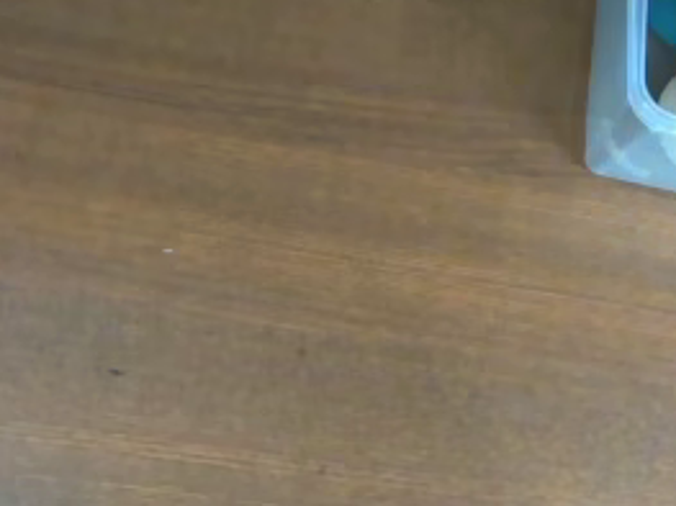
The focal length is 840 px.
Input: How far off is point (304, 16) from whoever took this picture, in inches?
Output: 18.3 inches.
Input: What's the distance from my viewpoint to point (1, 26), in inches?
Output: 17.9 inches.
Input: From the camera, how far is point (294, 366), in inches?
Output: 16.4 inches.
